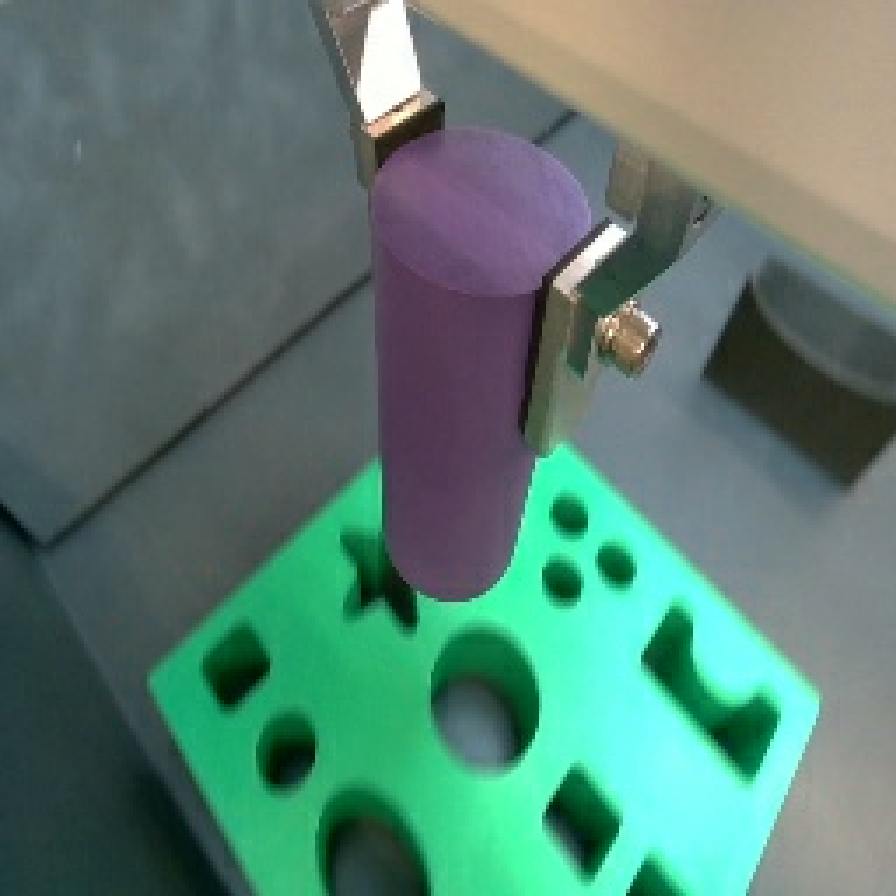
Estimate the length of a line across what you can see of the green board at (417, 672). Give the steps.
True span ~ 31.3 cm
Opposite edges: (155, 672), (796, 672)
Span in pixels = 796 - 155 = 641 px
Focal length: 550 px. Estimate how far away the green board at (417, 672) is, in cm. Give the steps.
Depth = focal length * true span / span in pixels = 550 * 31.3 / 641 = 26.9 cm
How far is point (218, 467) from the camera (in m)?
0.366
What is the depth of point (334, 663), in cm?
26.0
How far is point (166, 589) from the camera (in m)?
0.324
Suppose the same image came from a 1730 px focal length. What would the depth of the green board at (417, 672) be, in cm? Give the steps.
Depth = focal length * true span / span in pixels = 1730 * 31.3 / 641 = 84.5 cm
